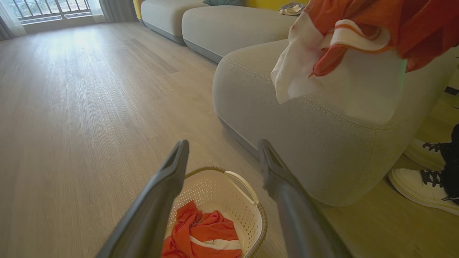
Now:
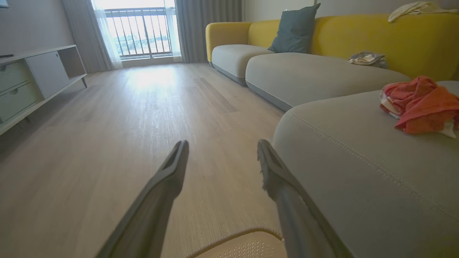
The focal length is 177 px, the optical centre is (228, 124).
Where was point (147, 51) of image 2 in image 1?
[56, 10]
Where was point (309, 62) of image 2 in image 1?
[244, 14]
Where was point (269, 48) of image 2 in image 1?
[204, 1]
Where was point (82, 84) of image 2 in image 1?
out of view
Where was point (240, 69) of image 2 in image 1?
[175, 26]
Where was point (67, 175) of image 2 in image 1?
out of view
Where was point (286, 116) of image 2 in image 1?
[221, 63]
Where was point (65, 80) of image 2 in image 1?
out of view
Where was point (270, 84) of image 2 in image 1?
[208, 40]
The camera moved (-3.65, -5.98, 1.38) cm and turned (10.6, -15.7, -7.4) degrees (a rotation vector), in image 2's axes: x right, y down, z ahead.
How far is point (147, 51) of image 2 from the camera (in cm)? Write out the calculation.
In image 1: (56, 10)
Lens distortion: too large to triangulate
Depth ≈ 331.9 cm
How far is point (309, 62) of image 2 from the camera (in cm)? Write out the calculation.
In image 1: (244, 14)
Lens distortion: small
With the camera's turn undone = (244, 14) rotated by (-10.6, 15.7, 7.4) degrees = (304, 55)
Shift in y = 55 - 62 = -7 px, too small to triangulate
Depth ≈ 122.4 cm
